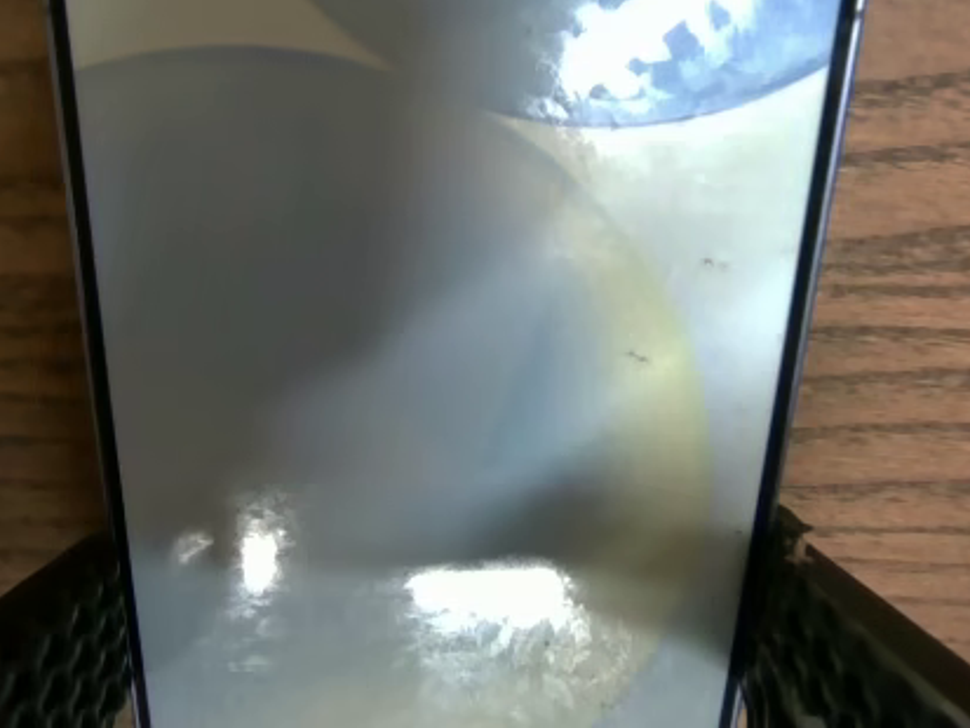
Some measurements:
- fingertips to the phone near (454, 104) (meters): 0.058
